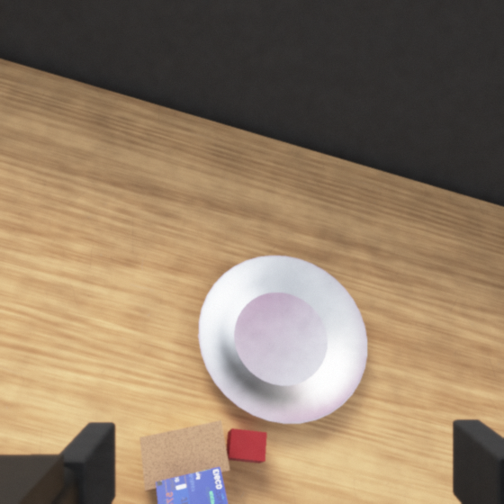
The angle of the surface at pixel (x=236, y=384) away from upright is 63 degrees.
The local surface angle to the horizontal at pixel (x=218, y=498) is 21 degrees.
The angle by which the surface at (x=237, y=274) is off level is 27 degrees.
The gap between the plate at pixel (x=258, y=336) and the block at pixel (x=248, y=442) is 0.6 in.
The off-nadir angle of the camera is 31 degrees.
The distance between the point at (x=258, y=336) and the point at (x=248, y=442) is 5.4 in.
